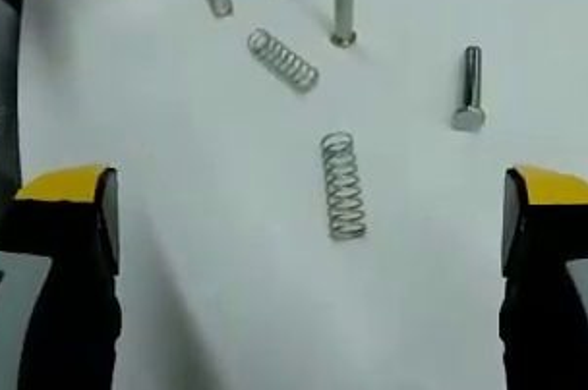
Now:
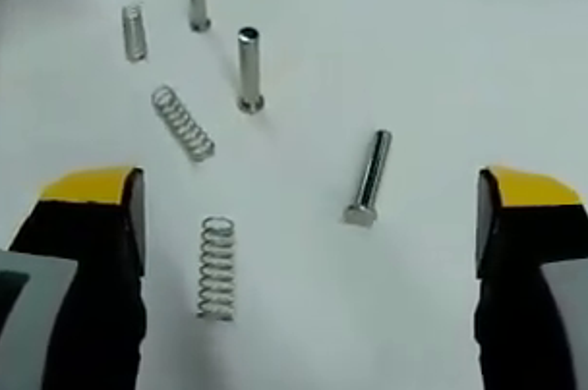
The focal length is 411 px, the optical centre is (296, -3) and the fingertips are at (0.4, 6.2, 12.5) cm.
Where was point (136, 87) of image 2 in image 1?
[227, 37]
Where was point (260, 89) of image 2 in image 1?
[352, 24]
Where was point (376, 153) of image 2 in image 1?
[471, 66]
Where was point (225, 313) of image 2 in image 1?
[354, 231]
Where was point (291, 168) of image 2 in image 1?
[394, 88]
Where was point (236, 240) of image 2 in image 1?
[355, 154]
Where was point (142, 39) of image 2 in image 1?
out of view
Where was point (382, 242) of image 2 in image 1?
[491, 142]
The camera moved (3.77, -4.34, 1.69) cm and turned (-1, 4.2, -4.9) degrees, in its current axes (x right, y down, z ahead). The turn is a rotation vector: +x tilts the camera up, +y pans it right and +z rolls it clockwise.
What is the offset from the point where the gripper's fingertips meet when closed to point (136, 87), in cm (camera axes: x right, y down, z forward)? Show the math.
Match in image 1: (227, 37)
Lens distortion: too large to triangulate
Depth by eye ≈ 25.7 cm
Right of the camera ≈ -10.8 cm
Down from the camera ≈ 6.1 cm
Offset = (right, down, depth) − fingertips = (-10.8, 6.1, 25.7) − (0.4, 6.2, 12.5) = (-11.2, -0.1, 13.2) cm
Would the fingertips close on that exact spot? no
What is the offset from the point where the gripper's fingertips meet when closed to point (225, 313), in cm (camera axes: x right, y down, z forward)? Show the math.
Match in image 1: (354, 231)
Lens distortion: too large to triangulate
Depth by eye ≈ 14.3 cm
Right of the camera ≈ -3.2 cm
Down from the camera ≈ 14.4 cm
Offset = (right, down, depth) − fingertips = (-3.2, 14.4, 14.3) − (0.4, 6.2, 12.5) = (-3.6, 8.2, 1.8) cm
Would the fingertips close on that exact spot? no
